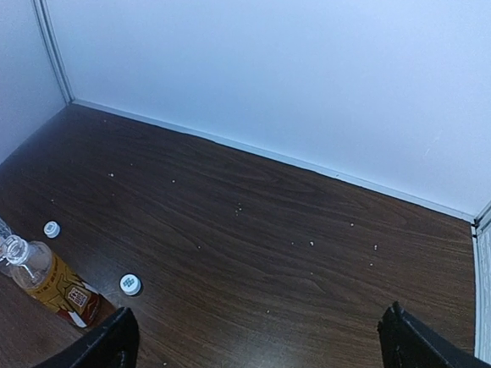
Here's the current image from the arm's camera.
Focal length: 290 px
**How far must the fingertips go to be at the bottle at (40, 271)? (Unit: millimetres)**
287 millimetres, roughly.

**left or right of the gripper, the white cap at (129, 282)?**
The white cap at (129, 282)? left.

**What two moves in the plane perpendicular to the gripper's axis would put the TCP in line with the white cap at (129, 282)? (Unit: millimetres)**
Move 190 millimetres left and 212 millimetres down.

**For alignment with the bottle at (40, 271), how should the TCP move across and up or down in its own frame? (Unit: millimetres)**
Go 240 millimetres left and 107 millimetres down.

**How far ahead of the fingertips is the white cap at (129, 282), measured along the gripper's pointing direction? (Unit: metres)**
0.222 metres or so.

